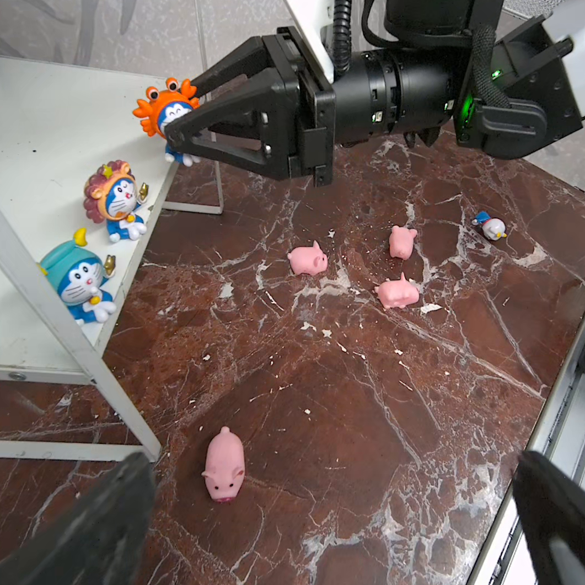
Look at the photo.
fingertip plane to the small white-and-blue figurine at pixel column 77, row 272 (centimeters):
10.4
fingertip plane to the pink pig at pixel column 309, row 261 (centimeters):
33.8
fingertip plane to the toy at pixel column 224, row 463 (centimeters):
14.1
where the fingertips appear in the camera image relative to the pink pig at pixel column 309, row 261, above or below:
below
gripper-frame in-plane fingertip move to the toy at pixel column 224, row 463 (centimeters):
left by 8.7, down by 18.6
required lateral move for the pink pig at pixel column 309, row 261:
left
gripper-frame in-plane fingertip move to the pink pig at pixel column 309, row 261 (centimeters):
left by 2.5, down by 11.2
